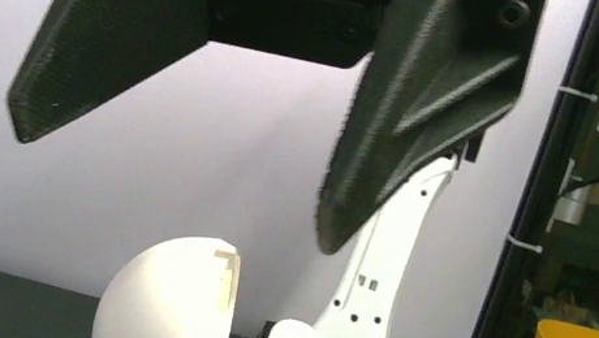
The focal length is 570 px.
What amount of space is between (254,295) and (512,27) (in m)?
0.689

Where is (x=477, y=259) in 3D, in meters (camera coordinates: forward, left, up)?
(0.782, -0.238, -0.121)

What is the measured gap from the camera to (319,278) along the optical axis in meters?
0.774

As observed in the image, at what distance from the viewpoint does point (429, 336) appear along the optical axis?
0.805 meters

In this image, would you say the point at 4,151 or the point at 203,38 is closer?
the point at 203,38

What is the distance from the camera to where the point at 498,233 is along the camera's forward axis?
774mm

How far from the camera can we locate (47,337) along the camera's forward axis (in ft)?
2.068

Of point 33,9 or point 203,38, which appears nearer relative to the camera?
point 203,38

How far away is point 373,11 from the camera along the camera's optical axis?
0.152 m

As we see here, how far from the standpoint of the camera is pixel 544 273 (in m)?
0.776

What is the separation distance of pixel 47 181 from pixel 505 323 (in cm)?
64.3

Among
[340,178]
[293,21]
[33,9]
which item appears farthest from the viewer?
[33,9]

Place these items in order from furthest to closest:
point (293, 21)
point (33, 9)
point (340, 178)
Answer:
point (33, 9) → point (293, 21) → point (340, 178)

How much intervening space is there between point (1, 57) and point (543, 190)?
71.8cm

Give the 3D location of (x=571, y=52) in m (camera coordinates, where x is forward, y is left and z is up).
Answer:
(0.721, -0.342, 0.148)

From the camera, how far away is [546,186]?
743mm

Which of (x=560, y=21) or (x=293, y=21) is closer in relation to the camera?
(x=293, y=21)

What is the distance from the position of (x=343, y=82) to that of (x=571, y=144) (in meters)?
0.300

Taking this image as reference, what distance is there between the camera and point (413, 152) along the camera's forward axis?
11.8cm

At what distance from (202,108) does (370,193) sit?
64.0cm

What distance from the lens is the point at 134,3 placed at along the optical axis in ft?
0.455

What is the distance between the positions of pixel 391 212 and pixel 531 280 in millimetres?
409

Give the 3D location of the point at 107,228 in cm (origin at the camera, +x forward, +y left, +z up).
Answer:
(74.9, 25.7, -7.9)
